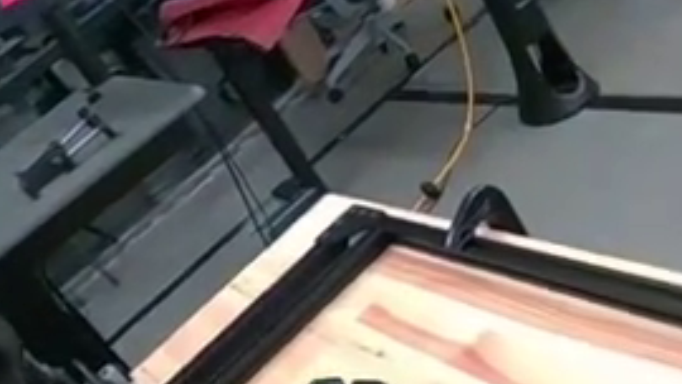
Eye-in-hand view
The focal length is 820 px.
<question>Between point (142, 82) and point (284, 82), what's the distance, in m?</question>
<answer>2.49 m.</answer>
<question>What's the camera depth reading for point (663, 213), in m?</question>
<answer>2.06 m.</answer>
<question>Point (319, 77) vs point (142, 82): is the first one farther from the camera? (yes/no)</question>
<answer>Yes.</answer>
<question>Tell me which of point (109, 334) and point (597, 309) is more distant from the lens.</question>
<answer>Point (109, 334).</answer>
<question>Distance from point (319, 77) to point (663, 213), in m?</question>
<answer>1.90 m.</answer>
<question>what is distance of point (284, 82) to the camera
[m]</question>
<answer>3.79 m.</answer>
